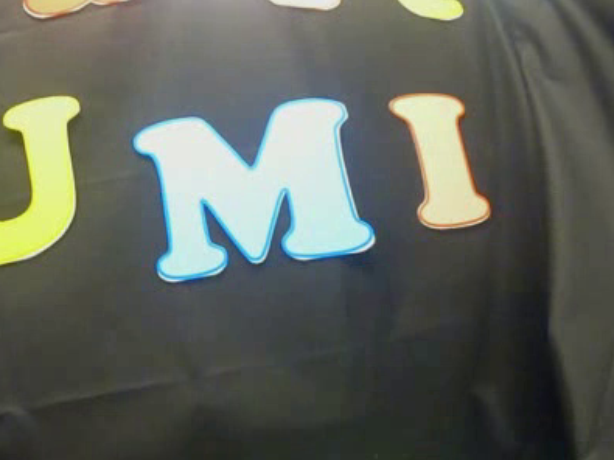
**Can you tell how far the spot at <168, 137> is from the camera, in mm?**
It's 820 millimeters away.

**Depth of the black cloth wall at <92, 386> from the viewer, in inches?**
Close to 29.8 inches.

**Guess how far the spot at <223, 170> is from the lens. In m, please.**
It's 0.833 meters away.

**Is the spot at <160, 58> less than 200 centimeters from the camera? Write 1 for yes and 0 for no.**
1

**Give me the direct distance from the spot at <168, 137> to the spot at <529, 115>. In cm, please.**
72.5 centimeters or so.

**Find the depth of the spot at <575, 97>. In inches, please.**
About 36.2 inches from the camera.

